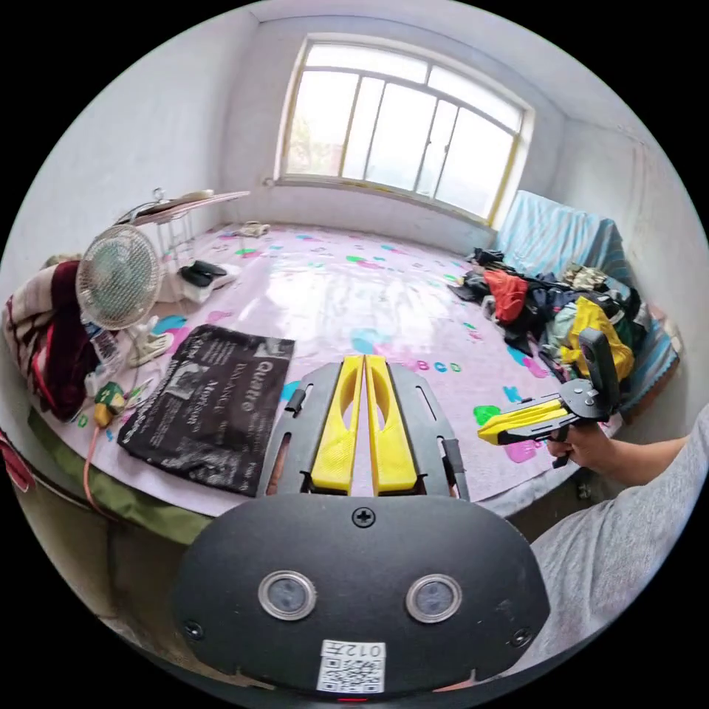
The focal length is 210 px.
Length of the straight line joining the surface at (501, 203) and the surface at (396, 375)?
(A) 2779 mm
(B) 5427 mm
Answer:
A
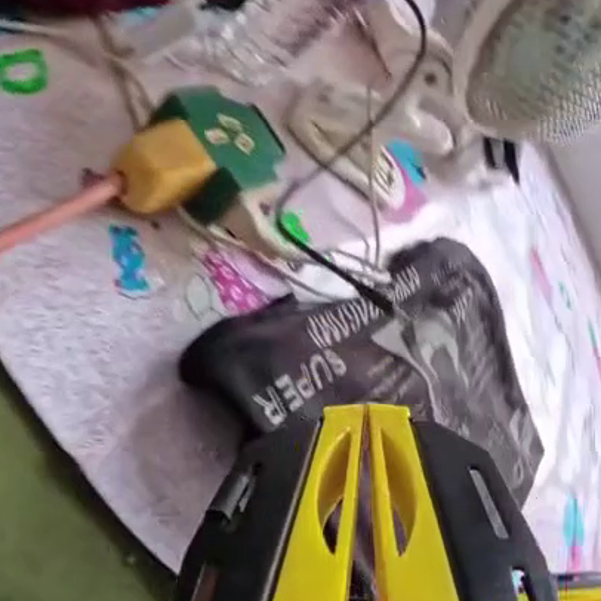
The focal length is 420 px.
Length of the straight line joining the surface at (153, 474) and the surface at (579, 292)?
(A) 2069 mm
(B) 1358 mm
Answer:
B
